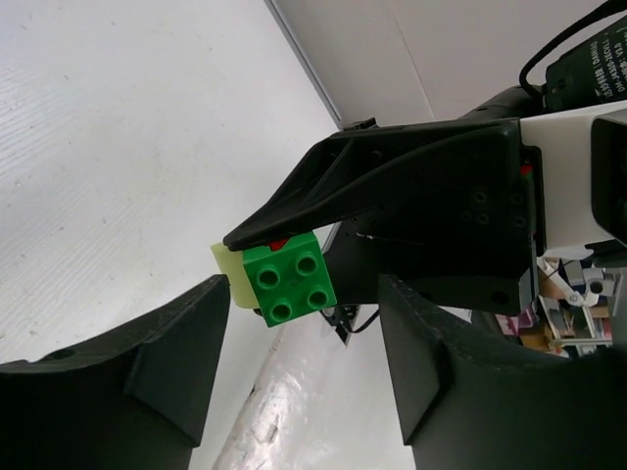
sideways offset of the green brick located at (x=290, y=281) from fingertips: Left by 5 millimetres
